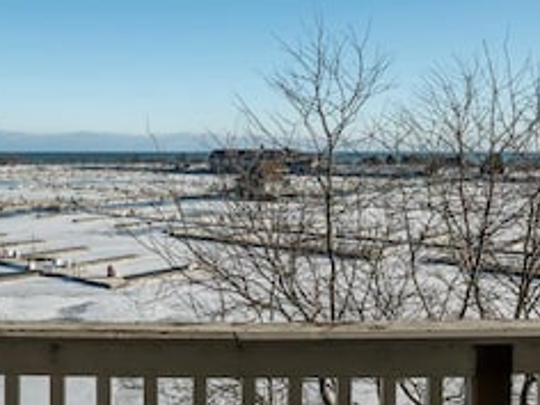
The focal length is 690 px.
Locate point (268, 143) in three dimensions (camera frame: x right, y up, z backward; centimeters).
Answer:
(-2, 49, -559)

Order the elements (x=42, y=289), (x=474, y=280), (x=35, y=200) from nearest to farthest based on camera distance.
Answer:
(x=474, y=280), (x=42, y=289), (x=35, y=200)

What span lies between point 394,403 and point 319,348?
220 mm

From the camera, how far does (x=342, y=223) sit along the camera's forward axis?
17.7 ft

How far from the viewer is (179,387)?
666 cm

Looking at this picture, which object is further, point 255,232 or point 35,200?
point 35,200

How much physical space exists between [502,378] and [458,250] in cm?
369

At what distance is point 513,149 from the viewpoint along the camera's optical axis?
206 inches

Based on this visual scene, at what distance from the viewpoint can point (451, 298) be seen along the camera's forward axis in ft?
18.9

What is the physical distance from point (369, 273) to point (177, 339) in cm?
384

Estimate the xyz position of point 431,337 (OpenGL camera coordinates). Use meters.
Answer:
(0.31, -0.26, -1.42)

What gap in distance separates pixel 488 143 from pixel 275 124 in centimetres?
158

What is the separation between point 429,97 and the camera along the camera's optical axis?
5.48 m

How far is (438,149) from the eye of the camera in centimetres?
546

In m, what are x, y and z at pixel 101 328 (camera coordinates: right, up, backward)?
(-0.34, -0.25, -1.38)

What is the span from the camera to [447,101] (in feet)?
17.7

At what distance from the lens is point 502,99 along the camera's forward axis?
17.3 ft

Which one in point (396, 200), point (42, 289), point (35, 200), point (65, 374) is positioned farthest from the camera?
point (35, 200)

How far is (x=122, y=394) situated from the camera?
8.48 meters

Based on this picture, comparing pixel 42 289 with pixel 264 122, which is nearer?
pixel 264 122

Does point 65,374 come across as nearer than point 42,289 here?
Yes

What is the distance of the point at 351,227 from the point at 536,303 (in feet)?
4.48

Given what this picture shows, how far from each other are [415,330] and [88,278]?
51.2ft
